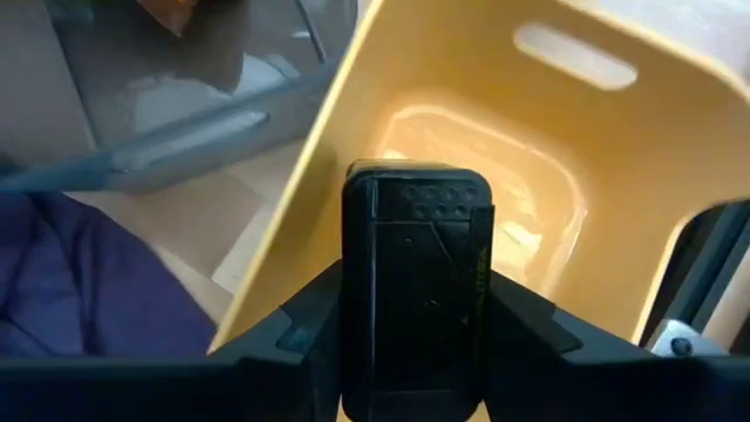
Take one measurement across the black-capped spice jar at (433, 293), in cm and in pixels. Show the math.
Physical size: about 3.1 cm
Edges: (341, 290), (484, 295)
Size in the image = sqrt((484 - 341)^2 + (295 - 290)^2) = 143 px
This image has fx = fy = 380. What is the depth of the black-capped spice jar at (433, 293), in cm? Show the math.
Depth = focal length * physical size / size in the image = 380 * 3.1 / 143 = 8.2 cm
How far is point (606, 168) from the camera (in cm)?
18.3
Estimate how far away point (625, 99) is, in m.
0.15
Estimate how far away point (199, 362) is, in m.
0.04
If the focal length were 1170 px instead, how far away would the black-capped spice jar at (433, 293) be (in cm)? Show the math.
Depth = focal length * physical size / size in the image = 1170 * 3.1 / 143 = 25.4 cm
